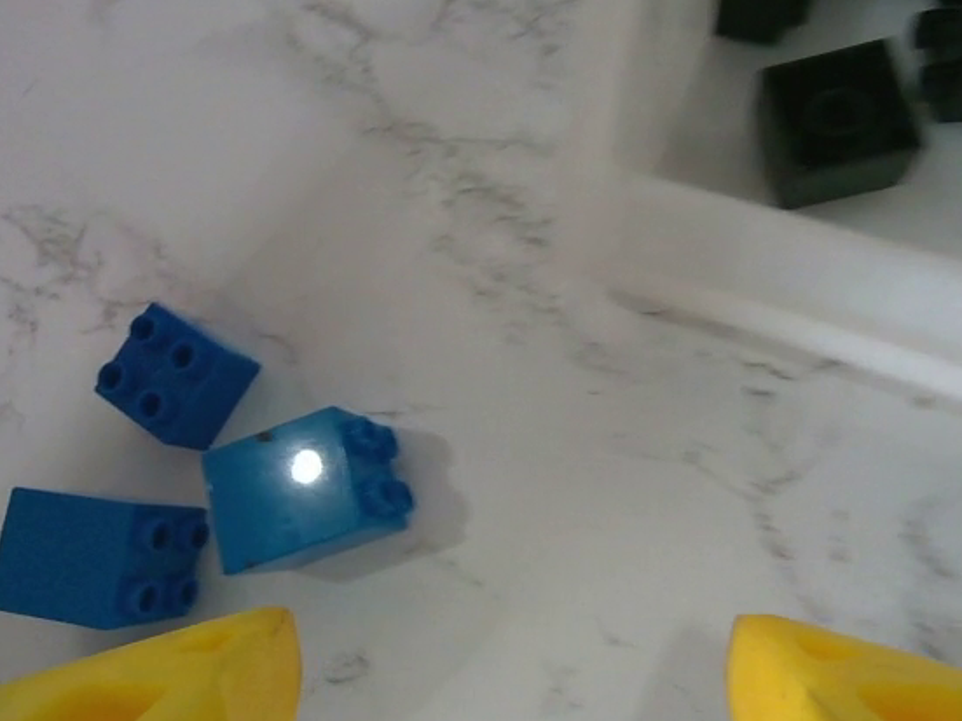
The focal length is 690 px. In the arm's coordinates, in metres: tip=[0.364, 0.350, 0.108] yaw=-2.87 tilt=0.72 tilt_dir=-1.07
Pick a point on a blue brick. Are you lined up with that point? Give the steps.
Blue brick: pixel (302, 491)
Spot straight below the gripper: (583, 611)
Offset right in the image: about -0.064 m
Offset up in the image: about 0.028 m
Image right, in the arm's axes = (cos(yaw), sin(yaw)) = (cos(-2.87), sin(-2.87)) = (-0.963, -0.268)
Image up, in the arm's axes = (-sin(yaw), cos(yaw)) = (0.268, -0.963)
Move = offset right * image right + offset up * image up = -0.064 * (-0.963, -0.268) + 0.028 * (0.268, -0.963) = (0.069, -0.010) m
Target = tip + move = (0.364, 0.350) + (0.069, -0.010) = (0.433, 0.340) m
Distance to move = sqrt(0.069^2 + (-0.010)^2) = 0.070 m
Lined up (within 0.02 m)? 0.070 >= 0.02, so no
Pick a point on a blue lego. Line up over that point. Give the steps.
Blue lego: pixel (103, 564)
Spot straight below the gripper: (583, 611)
Offset right in the image: about -0.117 m
Offset up in the image: about 0.011 m
Image right, in the arm's axes = (cos(yaw), sin(yaw)) = (cos(-2.87), sin(-2.87)) = (-0.963, -0.268)
Image up, in the arm's axes = (-sin(yaw), cos(yaw)) = (0.268, -0.963)
Move = offset right * image right + offset up * image up = -0.117 * (-0.963, -0.268) + 0.011 * (0.268, -0.963) = (0.116, 0.021) m
Target = tip + move = (0.364, 0.350) + (0.116, 0.021) = (0.480, 0.371) m
Distance to move = sqrt(0.116^2 + 0.021^2) = 0.118 m
Lined up already (within 0.02 m)? 0.118 >= 0.02, so no
